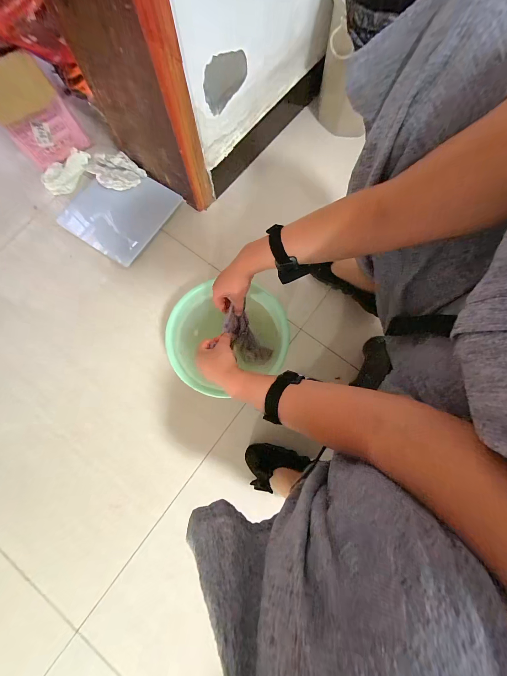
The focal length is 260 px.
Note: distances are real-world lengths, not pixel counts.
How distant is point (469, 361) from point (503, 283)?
6.3 centimetres

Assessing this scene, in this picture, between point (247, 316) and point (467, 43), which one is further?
point (247, 316)

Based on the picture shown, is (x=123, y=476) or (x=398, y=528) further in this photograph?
(x=123, y=476)

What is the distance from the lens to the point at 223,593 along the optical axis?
0.227 metres

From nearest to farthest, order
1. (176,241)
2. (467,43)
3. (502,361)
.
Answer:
(502,361)
(467,43)
(176,241)

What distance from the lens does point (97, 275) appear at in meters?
0.700

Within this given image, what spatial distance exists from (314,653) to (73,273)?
0.843 m

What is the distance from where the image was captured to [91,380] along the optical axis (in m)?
0.654

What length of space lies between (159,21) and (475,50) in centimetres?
42.4

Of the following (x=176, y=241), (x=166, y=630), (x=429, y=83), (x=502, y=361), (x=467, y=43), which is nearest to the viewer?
(x=502, y=361)

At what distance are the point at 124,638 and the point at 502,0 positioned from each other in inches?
39.45

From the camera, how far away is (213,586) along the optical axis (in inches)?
9.18

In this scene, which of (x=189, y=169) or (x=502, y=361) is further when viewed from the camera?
(x=189, y=169)

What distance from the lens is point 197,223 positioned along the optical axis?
731 millimetres

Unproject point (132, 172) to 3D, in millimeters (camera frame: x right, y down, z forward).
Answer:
(-337, -460, 713)

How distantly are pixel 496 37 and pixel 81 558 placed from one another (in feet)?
3.230

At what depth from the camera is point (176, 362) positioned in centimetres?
53.9

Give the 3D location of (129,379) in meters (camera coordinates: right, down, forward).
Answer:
(-0.313, 0.104, 0.647)

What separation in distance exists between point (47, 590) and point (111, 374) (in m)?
0.461

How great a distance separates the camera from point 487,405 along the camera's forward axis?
0.606 feet

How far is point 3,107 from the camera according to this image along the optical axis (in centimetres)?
59.8

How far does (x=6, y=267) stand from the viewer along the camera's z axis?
725 millimetres

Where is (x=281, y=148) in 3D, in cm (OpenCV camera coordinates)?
(8.3, -57.4, 77.8)
